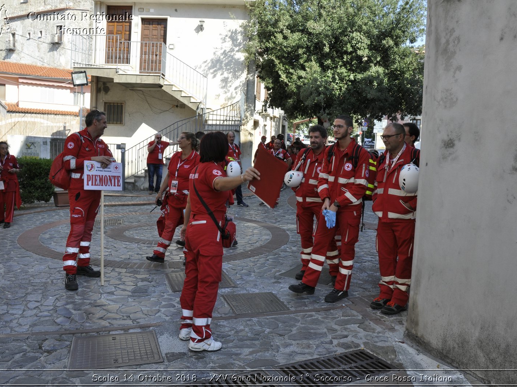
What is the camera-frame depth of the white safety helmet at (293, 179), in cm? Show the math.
Edges: (283, 179), (303, 179)
True span across the line of sight ~ 25.0 cm
Span in pixels = 303 - 283 = 20 px
Focal length ~ 460 px
Distance = focal length * true span / span in pixels = 460 * 25.0 / 20 = 575.0 cm
